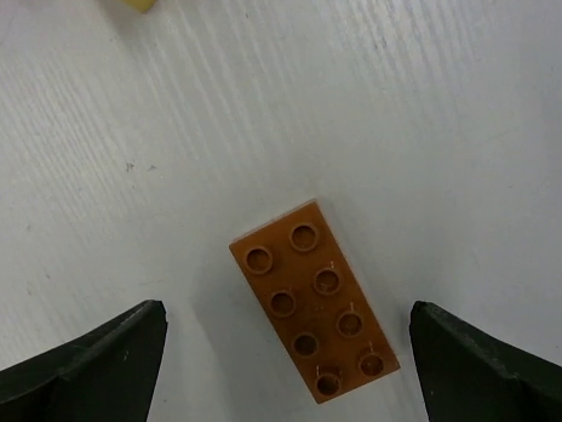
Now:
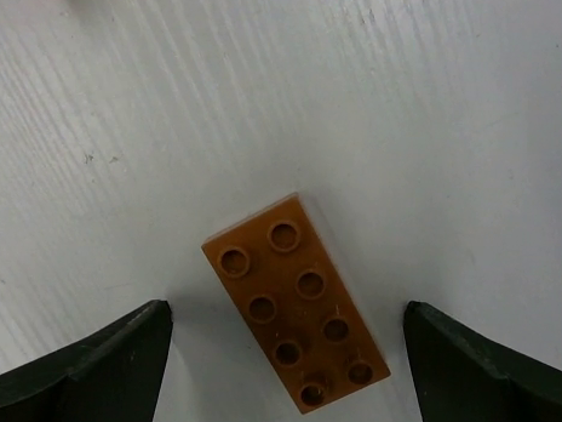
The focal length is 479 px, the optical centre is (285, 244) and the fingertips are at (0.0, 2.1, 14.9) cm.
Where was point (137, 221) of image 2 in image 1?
[171, 223]
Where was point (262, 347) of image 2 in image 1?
[282, 339]
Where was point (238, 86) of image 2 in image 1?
[264, 103]
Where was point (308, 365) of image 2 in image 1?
[324, 357]
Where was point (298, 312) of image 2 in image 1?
[316, 307]
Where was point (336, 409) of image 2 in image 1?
[349, 399]
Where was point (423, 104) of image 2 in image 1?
[430, 120]
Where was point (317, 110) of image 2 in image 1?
[335, 125]
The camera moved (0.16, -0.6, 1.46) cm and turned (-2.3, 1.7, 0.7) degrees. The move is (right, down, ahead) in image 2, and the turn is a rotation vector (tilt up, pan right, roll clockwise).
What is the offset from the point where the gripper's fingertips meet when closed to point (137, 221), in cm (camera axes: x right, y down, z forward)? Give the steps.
In image 1: (171, 223)
Lens distortion: small
Corrected for the turn = (171, 223) rotated by (2.3, -1.7, -0.7) degrees = (155, 205)
Disparity in x = 155 - 137 = 18 px
Pixels from centre = 155 - 285 = -130 px
Depth = (focal length × move right - pixels from centre × move ahead) / disparity = (479 × 0.16 - (-130) × 1.46) / 18 = (76.64 - (-189.8)) / 18 = 266.44 / 18 = 14.8 cm
Right of the camera = (x - centre x) × depth / focal length = (137 - 285) × 14.8 / 479 = -4.6 cm
Down from the camera = (y - centre y) × depth / focal length = (221 - 244) × 14.8 / 479 = -0.7 cm
Offset = (right, down, depth) - fingertips = (-4.6, -0.7, 14.8) - (0.0, 2.1, 14.9) = (-4.6, -2.8, -0.1) cm
Between the fingers? no
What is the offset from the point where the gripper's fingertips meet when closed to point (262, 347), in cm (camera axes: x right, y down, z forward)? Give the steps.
In image 1: (282, 339)
Lens distortion: small
Corrected for the turn = (282, 339) rotated by (2.3, -1.7, -0.7) degrees = (269, 319)
Disparity in y = 319 - 347 = -28 px
Pixels from centre = 319 - 244 = 75 px
Depth = (focal length × move down - pixels from centre × move ahead) / disparity = (479 × (-0.6) - 75 × 1.46) / (-28) = (-287.4 - 109.5) / (-28) = -396.9 / (-28) = 14.2 cm
Right of the camera = (x - centre x) × depth / focal length = (262 - 285) × 14.2 / 479 = -0.7 cm
Down from the camera = (y - centre y) × depth / focal length = (347 - 244) × 14.2 / 479 = 3.1 cm
Offset = (right, down, depth) - fingertips = (-0.7, 3.1, 14.2) - (0.0, 2.1, 14.9) = (-0.7, 1.0, -0.7) cm
Between the fingers? yes
